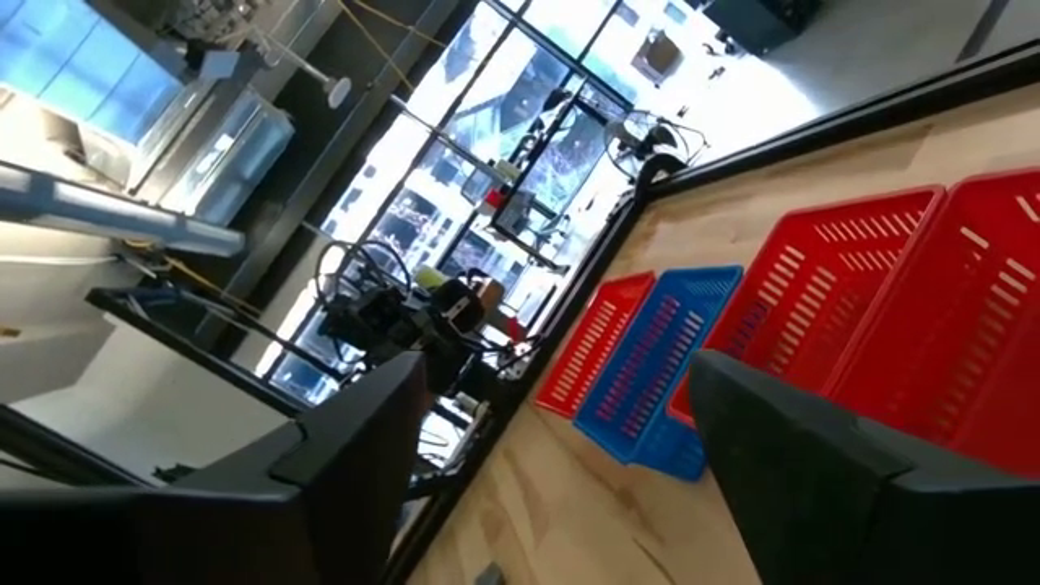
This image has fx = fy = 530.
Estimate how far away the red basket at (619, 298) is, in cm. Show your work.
Real span ≈ 16.0 cm
Edges: (552, 409), (631, 277)
Span in the image = √((631 - 552)² + (409 - 277)²) = 154 px
Depth = focal length × real span / span in the image = 530 × 16.0 / 154 = 55.1 cm
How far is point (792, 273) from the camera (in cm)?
34.9
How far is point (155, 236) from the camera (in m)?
2.67
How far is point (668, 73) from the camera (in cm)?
356.5
